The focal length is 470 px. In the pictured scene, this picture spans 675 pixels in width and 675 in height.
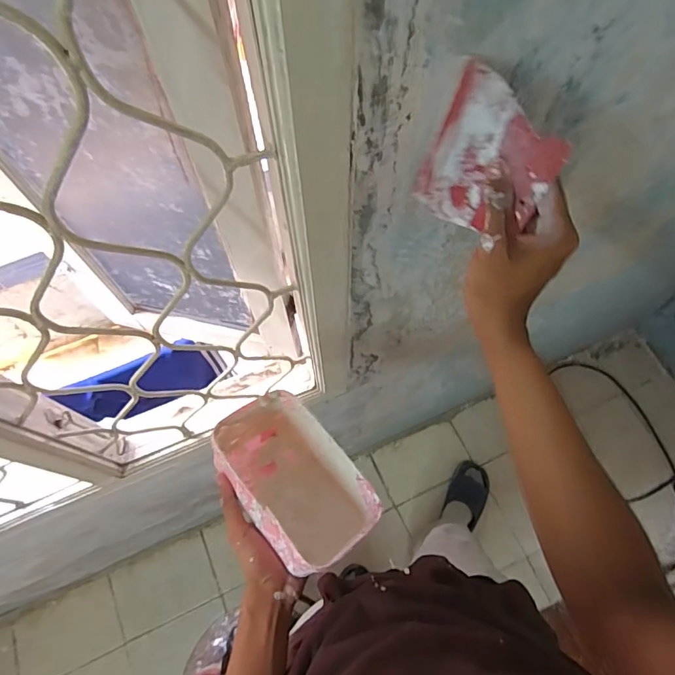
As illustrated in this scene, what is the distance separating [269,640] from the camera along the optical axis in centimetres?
46.1

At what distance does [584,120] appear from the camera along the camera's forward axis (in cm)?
48.6

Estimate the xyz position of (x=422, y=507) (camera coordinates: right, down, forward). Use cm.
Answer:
(27.8, 55.9, 152.9)

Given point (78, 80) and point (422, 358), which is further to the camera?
point (422, 358)

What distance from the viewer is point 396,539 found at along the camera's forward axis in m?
1.514

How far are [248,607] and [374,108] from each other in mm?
478

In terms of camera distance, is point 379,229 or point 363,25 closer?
point 363,25

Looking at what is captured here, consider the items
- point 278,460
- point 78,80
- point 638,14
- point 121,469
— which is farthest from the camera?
point 121,469

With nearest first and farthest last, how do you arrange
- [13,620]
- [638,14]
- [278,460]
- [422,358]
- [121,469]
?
[638,14]
[278,460]
[121,469]
[422,358]
[13,620]

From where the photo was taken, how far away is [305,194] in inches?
15.80

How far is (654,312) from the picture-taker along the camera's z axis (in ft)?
5.469

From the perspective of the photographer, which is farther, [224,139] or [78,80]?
[224,139]

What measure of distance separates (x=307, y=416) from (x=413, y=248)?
23.9 cm

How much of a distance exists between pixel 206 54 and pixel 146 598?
1606mm

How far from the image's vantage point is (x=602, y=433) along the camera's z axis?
1697 mm

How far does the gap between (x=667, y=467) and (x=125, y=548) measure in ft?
5.859

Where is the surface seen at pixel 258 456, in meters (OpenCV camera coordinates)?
(-0.097, 0.146, 0.569)

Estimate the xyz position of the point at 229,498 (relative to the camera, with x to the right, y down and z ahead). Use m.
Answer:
(-0.119, 0.177, 0.514)

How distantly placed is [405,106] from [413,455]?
1398 mm

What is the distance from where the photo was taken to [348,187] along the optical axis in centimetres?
41.6

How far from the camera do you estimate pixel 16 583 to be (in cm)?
114.0

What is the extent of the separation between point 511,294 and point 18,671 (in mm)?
1884

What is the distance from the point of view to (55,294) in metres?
1.647
